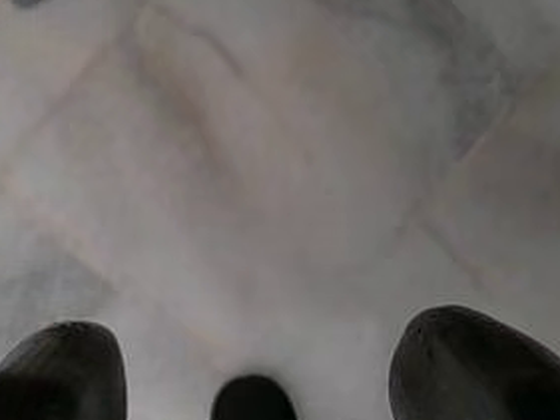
Query: Let me check the distance from the spot at pixel <122, 192> to the spot at pixel <174, 144>. Use cm. Tell me briefly.
Result: Straight line: 5.9 centimeters.
Query: Does the spot at pixel <423, 263> sit beyond the 40 centimeters mark from the camera? (yes/no)
Result: yes
Query: Depth to the spot at pixel <283, 186>, please. Use cm. Tell me briefly.
Result: The depth is 68.0 centimeters.
Query: Checking: how far is the spot at pixel <106, 12> from my camera right now in cm? Tell me briefly.
Result: That's 69.7 centimeters.
Query: How far is the spot at pixel <122, 192> from me, looking through this camera in cm? Tell me briefly.
Result: It's roughly 67.2 centimeters from the lens.
Query: please estimate depth for the spot at pixel <174, 144>
Use cm. Tell me briefly.
Result: The depth is 68.1 centimeters.
